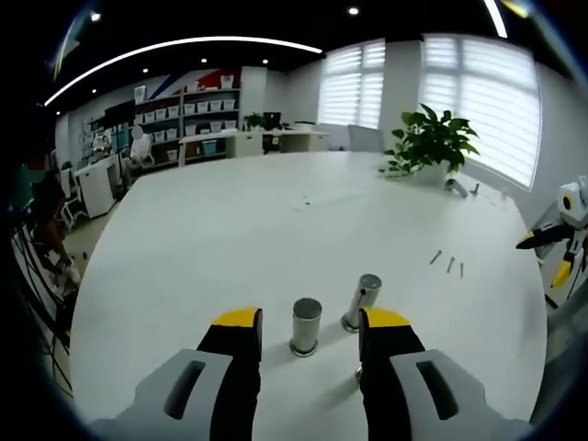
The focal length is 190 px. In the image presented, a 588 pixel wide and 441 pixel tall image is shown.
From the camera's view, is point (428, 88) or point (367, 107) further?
point (367, 107)

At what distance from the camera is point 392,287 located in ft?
0.732

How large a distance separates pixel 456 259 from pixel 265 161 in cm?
74.4

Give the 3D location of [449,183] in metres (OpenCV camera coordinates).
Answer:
(0.643, -0.187, 0.691)

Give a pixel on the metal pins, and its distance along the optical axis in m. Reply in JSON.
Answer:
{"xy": [305, 325], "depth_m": 0.122}

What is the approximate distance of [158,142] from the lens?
329.7 cm

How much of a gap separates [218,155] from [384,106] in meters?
3.731

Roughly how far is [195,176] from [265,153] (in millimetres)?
3253

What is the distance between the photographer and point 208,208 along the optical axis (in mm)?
377

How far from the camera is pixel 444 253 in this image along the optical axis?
29.0 cm

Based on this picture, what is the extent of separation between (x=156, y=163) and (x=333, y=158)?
4643mm

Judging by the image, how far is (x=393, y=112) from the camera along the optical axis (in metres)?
2.268

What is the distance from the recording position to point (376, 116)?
260.1 cm

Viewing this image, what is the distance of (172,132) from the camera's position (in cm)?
338.1

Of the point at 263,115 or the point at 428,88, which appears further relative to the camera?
the point at 263,115

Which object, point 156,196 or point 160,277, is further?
point 156,196

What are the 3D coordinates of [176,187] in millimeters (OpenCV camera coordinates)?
(-386, -109, 475)

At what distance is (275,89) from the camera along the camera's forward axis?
4310 millimetres
